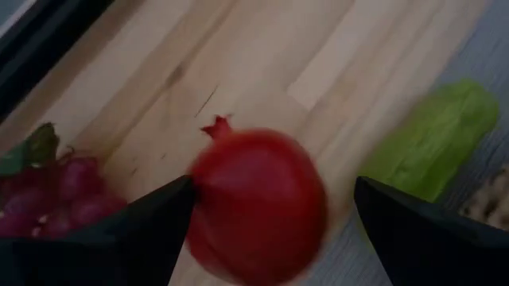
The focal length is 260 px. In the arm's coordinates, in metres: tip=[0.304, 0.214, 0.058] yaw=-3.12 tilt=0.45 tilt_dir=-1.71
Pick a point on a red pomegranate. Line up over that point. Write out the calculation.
Red pomegranate: pixel (258, 202)
Going straight down, the gripper lands at: (280, 190)
Gap right in the picture ≈ -0.010 m
Gap up in the picture ≈ -0.005 m
Picture right, in the arm's axes = (cos(yaw), sin(yaw)) = (cos(-3.12), sin(-3.12)) = (-1.000, -0.022)
Picture up, in the arm's axes = (-sin(yaw), cos(yaw)) = (0.022, -1.000)
Move = gap right × picture right + gap up × picture up = -0.010 × (-1.000, -0.022) + (-0.005) × (0.022, -1.000) = (0.010, 0.005) m
Goal = tip + move = (0.304, 0.214) + (0.010, 0.005) = (0.314, 0.219) m
Distance to move = √(0.010² + 0.005²) = 0.011 m
Lined up already (within 0.02 m)? 0.011 < 0.02, so yes
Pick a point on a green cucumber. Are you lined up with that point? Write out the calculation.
Green cucumber: pixel (434, 143)
Going straight down, the gripper lands at: (280, 190)
Gap right in the picture ≈ 0.100 m
Gap up in the picture ≈ 0.024 m
Picture right, in the arm's axes = (cos(yaw), sin(yaw)) = (cos(-3.12), sin(-3.12)) = (-1.000, -0.022)
Picture up, in the arm's axes = (-sin(yaw), cos(yaw)) = (0.022, -1.000)
Move = gap right × picture right + gap up × picture up = 0.100 × (-1.000, -0.022) + 0.024 × (0.022, -1.000) = (-0.099, -0.026) m
Goal = tip + move = (0.304, 0.214) + (-0.099, -0.026) = (0.205, 0.188) m
Distance to move = √((-0.099)² + (-0.026)²) = 0.102 m
Lined up (within 0.02 m)? 0.102 ≥ 0.02, so no
